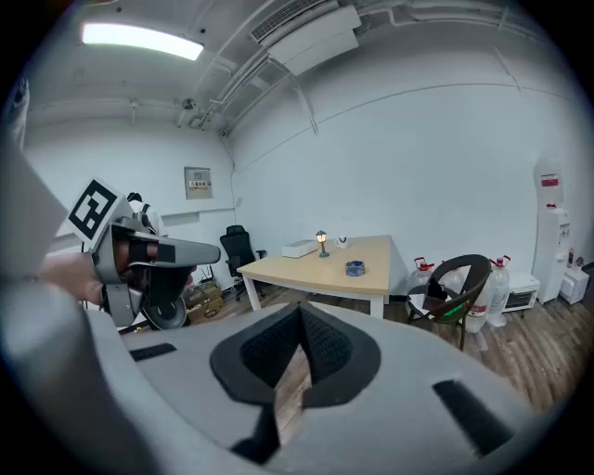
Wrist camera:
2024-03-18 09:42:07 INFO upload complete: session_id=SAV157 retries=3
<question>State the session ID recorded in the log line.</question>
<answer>SAV157</answer>
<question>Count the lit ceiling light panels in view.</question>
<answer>There is one lit ceiling light panel.</answer>
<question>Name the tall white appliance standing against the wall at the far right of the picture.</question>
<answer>A water dispenser</answer>
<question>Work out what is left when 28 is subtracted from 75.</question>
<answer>Subtracting 28 from 75 leaves 47.</answer>
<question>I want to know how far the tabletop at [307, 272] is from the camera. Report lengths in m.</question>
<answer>The tabletop at [307, 272] sits about 0.76 metres away.</answer>
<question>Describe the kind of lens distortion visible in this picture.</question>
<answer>Strong fisheye distortion with dark corners</answer>
